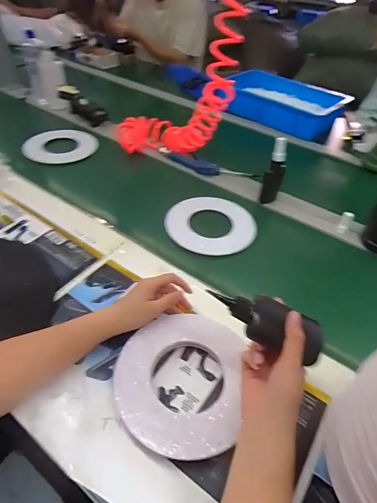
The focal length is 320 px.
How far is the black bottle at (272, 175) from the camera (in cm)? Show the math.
Endpoints: (285, 138), (264, 204)
Actual span ≈ 16.2 cm
Span in the image = sqrt((285 - 264)^2 + (204 - 138)^2) = 69 px
Distance = focal length * actual span / span in the image = 320 * 16.2 / 69 = 75.1 cm
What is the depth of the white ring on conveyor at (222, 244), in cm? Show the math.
Endpoints: (164, 226), (257, 226)
Actual span ≈ 20.9 cm
Span in the image = 257 - 164 = 93 px
Distance = focal length * actual span / span in the image = 320 * 20.9 / 93 = 71.9 cm
